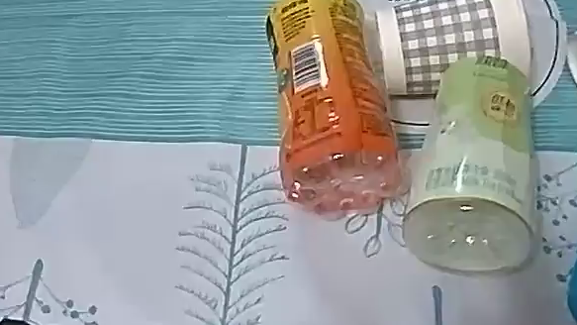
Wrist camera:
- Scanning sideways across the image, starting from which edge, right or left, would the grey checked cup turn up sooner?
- Right
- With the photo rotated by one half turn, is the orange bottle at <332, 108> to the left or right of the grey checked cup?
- Right
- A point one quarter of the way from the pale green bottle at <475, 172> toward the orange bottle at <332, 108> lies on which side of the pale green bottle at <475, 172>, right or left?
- Left
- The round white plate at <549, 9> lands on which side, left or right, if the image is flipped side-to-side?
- Left
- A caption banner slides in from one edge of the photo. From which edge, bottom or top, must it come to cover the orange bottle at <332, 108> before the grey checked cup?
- Bottom
